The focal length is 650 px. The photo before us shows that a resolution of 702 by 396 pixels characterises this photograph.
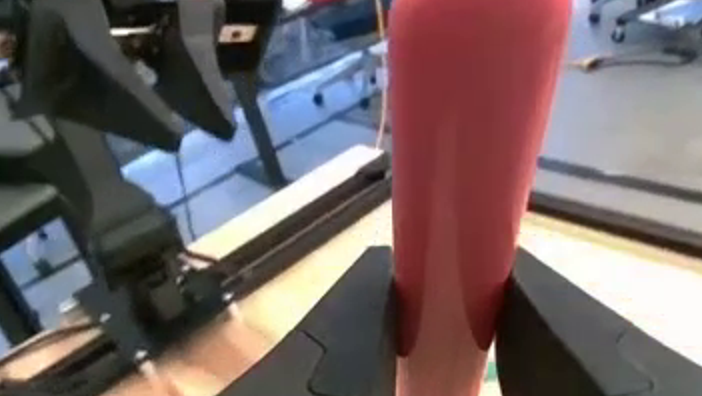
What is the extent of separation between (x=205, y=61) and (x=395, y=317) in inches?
9.78

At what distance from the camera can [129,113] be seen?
28.1cm

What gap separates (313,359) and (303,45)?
13.554 ft

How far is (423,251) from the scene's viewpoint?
8.3cm

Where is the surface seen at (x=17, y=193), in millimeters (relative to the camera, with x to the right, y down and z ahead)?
(-546, -10, 1099)

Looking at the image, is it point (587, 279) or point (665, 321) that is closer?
point (665, 321)

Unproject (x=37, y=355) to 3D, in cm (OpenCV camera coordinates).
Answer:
(-36.3, 18.1, 78.5)

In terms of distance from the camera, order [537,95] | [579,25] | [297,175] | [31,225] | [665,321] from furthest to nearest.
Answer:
[579,25] > [297,175] > [31,225] > [665,321] > [537,95]

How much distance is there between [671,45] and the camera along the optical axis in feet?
11.239

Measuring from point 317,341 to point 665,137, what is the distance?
290.5 cm

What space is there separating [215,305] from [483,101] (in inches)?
27.94

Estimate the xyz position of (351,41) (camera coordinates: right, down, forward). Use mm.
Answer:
(5, -924, 3794)

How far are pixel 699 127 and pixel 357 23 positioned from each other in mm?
1923

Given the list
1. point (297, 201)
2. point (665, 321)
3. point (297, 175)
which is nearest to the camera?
point (665, 321)

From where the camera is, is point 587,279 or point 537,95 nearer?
point 537,95

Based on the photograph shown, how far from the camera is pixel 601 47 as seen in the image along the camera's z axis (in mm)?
3664

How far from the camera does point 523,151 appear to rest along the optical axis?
7.2cm

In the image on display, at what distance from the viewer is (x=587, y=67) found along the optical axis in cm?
350.7

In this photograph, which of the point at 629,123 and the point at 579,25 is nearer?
the point at 629,123

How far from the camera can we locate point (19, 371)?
766 mm

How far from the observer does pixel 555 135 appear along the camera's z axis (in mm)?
2903

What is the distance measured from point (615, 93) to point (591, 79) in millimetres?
253

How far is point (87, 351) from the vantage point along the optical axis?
0.736 meters
